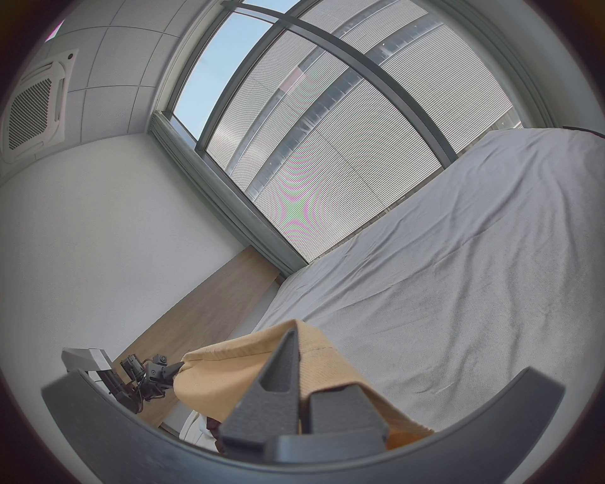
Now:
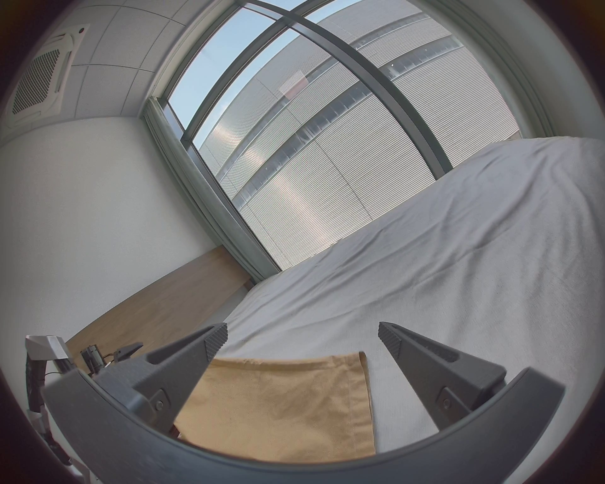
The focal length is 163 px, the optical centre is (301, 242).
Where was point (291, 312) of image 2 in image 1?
[336, 296]
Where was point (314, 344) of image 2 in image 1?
[366, 314]
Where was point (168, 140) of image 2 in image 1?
[182, 151]
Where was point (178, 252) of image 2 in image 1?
[211, 257]
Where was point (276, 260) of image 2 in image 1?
[300, 252]
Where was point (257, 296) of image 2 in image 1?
[292, 287]
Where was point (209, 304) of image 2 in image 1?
[248, 300]
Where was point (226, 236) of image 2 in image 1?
[254, 236]
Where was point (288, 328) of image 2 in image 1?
[338, 308]
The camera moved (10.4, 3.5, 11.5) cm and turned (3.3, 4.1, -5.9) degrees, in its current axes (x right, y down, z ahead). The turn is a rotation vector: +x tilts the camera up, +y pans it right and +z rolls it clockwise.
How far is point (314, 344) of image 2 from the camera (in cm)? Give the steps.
Same point in image 1: (366, 314)
Lens distortion: too large to triangulate
Depth by eye ≈ 31.2 cm
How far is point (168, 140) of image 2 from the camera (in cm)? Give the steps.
Same point in image 1: (182, 151)
Lens distortion: too large to triangulate
Depth by eye ≈ 112.3 cm
